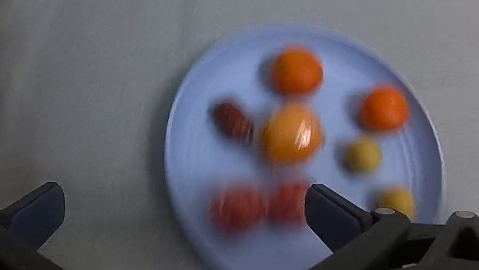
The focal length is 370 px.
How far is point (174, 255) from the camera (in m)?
0.209
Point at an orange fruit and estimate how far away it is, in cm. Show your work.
Position in the image: (296, 73)
Edges: (297, 46), (297, 95)
Apparent span = 95 - 46 = 49 px
Physical span ≈ 3.5 cm
Depth = focal length × physical span / apparent span = 370 × 3.5 / 49 = 26.4 cm
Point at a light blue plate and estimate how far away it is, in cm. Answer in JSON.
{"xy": [202, 161], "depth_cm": 23.3}
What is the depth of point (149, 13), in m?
0.304
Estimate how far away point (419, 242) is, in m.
0.079
